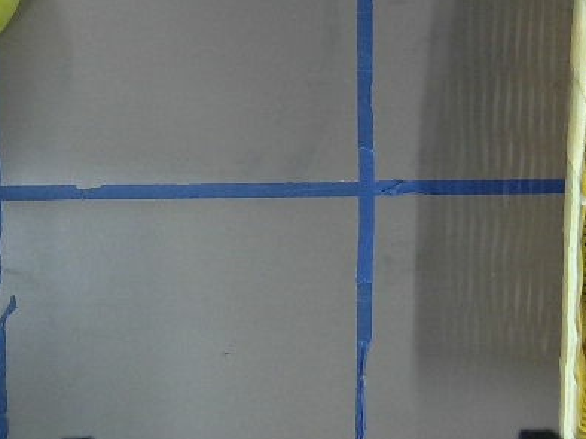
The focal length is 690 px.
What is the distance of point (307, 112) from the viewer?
17.35 inches

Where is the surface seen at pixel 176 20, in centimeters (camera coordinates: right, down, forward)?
(-7.4, -12.6, 42.9)

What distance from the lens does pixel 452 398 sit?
18.40 inches

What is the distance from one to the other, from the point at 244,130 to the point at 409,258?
13.5 cm

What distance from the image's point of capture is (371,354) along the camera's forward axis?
461 millimetres

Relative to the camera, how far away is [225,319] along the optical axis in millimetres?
453

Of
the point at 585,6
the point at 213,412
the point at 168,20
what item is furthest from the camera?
the point at 213,412

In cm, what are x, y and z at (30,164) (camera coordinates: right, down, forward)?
(-16.9, -3.5, 43.4)

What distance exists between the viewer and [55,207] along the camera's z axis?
438 millimetres

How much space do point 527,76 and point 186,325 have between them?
0.889 ft

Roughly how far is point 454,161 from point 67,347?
280 millimetres

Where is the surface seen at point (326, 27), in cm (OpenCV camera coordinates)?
(2.1, -12.1, 43.5)

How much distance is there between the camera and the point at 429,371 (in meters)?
0.464

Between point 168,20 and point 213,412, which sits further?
point 213,412

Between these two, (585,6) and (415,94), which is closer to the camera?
(585,6)

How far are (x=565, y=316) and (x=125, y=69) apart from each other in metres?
0.298

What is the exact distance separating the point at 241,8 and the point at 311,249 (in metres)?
0.160

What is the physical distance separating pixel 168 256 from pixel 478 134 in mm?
214

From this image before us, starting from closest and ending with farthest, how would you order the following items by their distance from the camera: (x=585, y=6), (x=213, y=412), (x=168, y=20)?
(x=585, y=6) < (x=168, y=20) < (x=213, y=412)

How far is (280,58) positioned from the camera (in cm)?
43.6

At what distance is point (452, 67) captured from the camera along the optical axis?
1.454 feet

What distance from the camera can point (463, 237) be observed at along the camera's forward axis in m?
0.456

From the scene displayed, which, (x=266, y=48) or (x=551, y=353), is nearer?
(x=266, y=48)
